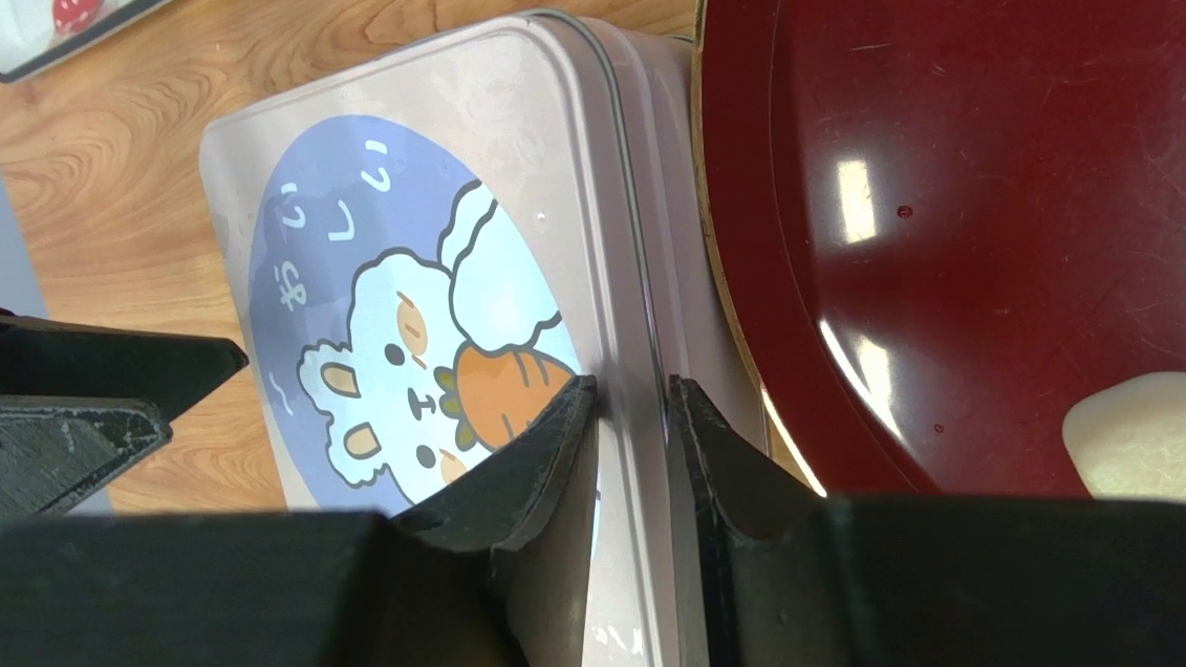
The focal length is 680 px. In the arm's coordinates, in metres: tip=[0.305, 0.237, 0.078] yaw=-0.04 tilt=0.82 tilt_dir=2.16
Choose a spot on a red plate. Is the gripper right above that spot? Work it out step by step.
Red plate: pixel (1007, 115)
Where the gripper would land: (630, 394)
Gap right in the image ~ 0.063 m
Gap up in the image ~ 0.059 m
Image right, in the arm's axes = (cos(yaw), sin(yaw)) = (cos(-0.04), sin(-0.04)) = (0.999, -0.040)
Image up, in the arm's axes = (-sin(yaw), cos(yaw)) = (0.040, 0.999)
Move = gap right * image right + gap up * image up = 0.063 * (0.999, -0.040) + 0.059 * (0.040, 0.999) = (0.065, 0.056) m
New position = tip + move = (0.305, 0.237) + (0.065, 0.056) = (0.370, 0.293) m
Length of the move = sqrt(0.065**2 + 0.056**2) = 0.086 m
Lined up (within 0.02 m)? 0.086 >= 0.02, so no
